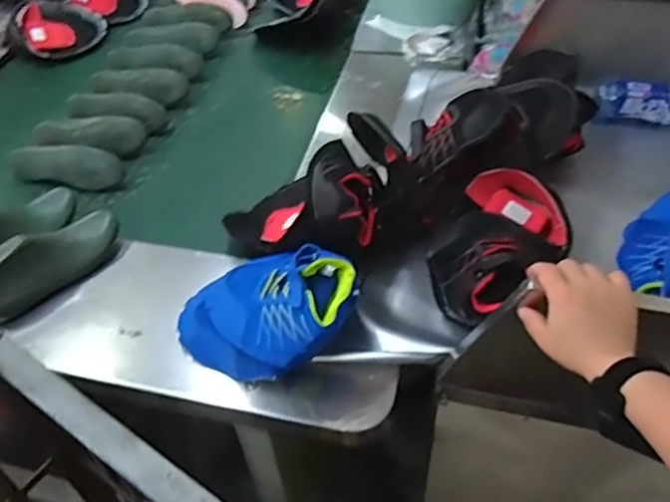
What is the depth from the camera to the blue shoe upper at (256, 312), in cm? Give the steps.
Edge pixels: (194, 359), (354, 266)
Actual span across the line of sight: about 23.7 cm
Span in the image = sqrt((354 - 194)^2 + (359 - 266)^2) = 185 px
Focal length: about 620 px
Depth = focal length * actual span / span in the image = 620 * 23.7 / 185 = 79.4 cm
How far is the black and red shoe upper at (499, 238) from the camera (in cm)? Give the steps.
Edge pixels: (433, 292), (558, 196)
Actual span across the line of sight: about 21.2 cm
Span in the image = sqrt((558 - 433)^2 + (292 - 196)^2) = 158 px
Depth = focal length * actual span / span in the image = 620 * 21.2 / 158 = 83.2 cm
